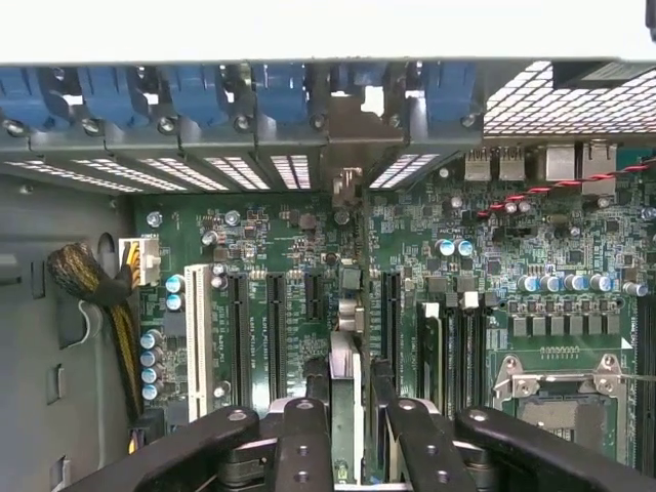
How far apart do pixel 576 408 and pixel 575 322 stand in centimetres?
4.9

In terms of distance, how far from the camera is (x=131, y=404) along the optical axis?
21.3cm

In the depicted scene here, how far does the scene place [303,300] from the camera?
0.218 meters

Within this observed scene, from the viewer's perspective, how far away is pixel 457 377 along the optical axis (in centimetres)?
21.9

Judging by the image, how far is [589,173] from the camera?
0.191 m

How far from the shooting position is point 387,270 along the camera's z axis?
0.717 feet

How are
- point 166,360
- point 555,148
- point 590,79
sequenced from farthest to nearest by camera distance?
point 166,360
point 555,148
point 590,79

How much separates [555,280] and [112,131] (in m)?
0.213

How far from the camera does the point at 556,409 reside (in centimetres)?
22.1

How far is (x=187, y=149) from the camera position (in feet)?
0.365

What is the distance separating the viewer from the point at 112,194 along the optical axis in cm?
19.6

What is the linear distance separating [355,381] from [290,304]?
9.3 cm

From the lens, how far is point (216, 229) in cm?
21.6

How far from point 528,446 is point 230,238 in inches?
6.64

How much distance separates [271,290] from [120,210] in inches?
3.52

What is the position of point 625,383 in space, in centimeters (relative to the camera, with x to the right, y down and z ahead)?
(16.7, 7.4, 22.3)

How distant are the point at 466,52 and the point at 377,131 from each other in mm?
43

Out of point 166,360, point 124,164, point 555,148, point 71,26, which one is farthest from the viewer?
point 166,360

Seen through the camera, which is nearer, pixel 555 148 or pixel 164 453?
pixel 164 453

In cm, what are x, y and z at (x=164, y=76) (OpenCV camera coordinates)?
(-4.0, -4.3, 9.8)

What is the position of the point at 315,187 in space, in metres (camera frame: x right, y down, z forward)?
(-0.006, -0.031, 0.199)

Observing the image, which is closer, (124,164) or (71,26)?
(71,26)

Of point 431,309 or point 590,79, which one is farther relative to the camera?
point 431,309
